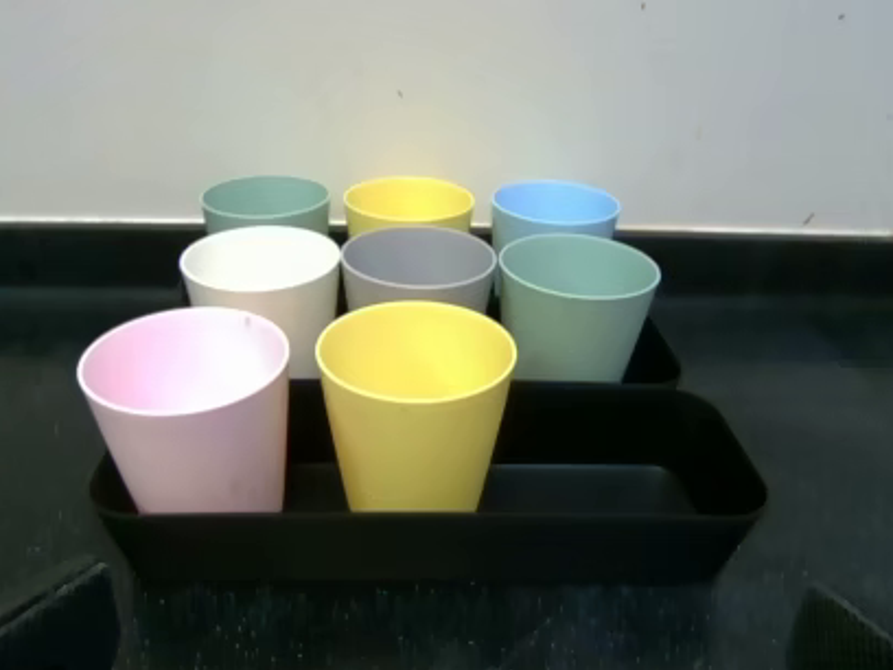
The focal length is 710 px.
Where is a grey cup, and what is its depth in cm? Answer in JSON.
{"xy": [410, 263], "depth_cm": 38.5}
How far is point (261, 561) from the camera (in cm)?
28.5
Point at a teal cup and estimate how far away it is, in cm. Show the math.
Pixel: (613, 274)
Opposite edges: (502, 308), (648, 308)
Span in pixels = 648 − 502 = 146 px
Physical span ≈ 7.2 cm
Depth = focal length × physical span ÷ span in pixels = 710 × 7.2 ÷ 146 = 35.0 cm
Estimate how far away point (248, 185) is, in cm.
46.4
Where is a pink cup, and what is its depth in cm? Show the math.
Pixel: (184, 371)
Opposite edges: (182, 309), (182, 511)
Span in pixels = 511 − 309 = 202 px
Physical span ≈ 8.3 cm
Depth = focal length × physical span ÷ span in pixels = 710 × 8.3 ÷ 202 = 29.2 cm
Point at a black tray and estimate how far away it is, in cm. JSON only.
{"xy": [646, 491], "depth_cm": 34.5}
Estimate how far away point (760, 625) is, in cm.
28.0
